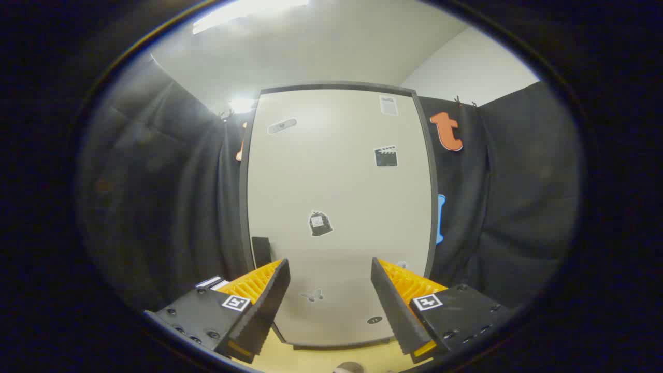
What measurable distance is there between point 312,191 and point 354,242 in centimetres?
12.5

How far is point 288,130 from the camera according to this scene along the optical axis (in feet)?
0.959

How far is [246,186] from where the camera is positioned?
0.282 meters

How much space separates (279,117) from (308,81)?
124mm

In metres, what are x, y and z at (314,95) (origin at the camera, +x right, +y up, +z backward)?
(-0.045, 0.234, -0.296)

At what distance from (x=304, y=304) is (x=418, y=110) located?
1.744 feet

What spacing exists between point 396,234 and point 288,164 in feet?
0.795

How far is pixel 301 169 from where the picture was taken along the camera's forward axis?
290 mm

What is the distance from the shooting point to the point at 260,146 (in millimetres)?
288

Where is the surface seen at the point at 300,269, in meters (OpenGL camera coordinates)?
(-0.064, -0.159, -0.275)

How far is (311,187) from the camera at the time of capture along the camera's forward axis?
0.947 ft

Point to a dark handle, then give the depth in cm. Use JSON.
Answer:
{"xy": [261, 250], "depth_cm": 26.5}

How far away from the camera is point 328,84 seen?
297mm

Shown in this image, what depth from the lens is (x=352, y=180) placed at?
29.3 cm

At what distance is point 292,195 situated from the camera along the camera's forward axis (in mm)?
286

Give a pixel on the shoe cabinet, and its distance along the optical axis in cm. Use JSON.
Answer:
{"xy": [336, 206], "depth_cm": 28.8}

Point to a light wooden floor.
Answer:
(321, 358)
